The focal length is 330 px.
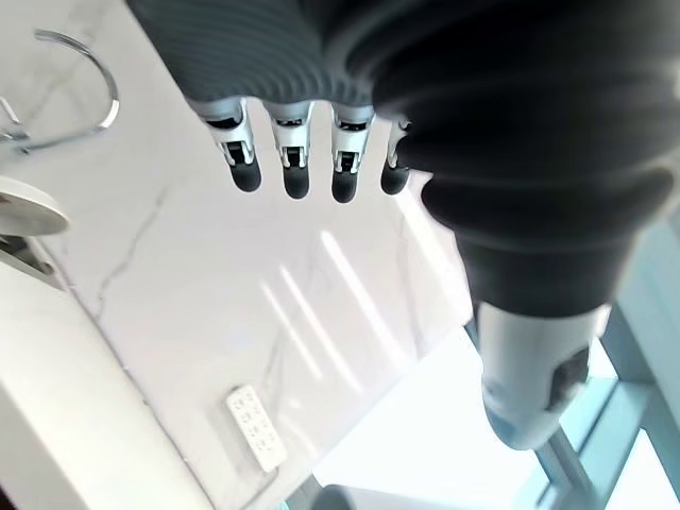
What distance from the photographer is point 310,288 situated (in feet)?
3.000

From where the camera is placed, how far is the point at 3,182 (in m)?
0.396

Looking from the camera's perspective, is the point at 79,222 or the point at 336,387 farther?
the point at 336,387

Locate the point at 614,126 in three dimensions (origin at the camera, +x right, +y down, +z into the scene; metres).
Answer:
(0.033, -0.018, 0.041)

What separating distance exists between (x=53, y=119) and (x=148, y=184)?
0.748 ft

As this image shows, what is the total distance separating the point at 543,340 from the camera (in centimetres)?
6.8

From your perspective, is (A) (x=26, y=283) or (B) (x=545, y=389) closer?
(B) (x=545, y=389)

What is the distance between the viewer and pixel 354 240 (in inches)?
39.62

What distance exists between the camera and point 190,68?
0.069 meters

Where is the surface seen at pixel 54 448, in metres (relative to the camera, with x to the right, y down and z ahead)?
(-0.244, 0.147, 0.275)

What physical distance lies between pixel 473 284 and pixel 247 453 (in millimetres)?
853

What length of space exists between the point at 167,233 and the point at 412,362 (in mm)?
766

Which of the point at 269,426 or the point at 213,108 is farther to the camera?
the point at 269,426

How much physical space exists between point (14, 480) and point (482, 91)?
356 mm

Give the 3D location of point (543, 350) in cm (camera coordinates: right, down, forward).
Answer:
(4.2, 1.6, 7.1)

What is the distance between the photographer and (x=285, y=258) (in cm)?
89.8

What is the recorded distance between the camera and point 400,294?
3.420 ft

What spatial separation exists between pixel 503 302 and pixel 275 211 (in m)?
0.895

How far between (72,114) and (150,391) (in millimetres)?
647

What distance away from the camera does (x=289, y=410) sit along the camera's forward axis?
2.715ft

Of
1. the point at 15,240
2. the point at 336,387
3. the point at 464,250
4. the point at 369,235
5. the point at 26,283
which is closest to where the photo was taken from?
the point at 464,250

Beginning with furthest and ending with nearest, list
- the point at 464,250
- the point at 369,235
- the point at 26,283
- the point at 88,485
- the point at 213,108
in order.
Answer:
the point at 369,235 → the point at 26,283 → the point at 88,485 → the point at 213,108 → the point at 464,250

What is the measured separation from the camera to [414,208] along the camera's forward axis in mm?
1140
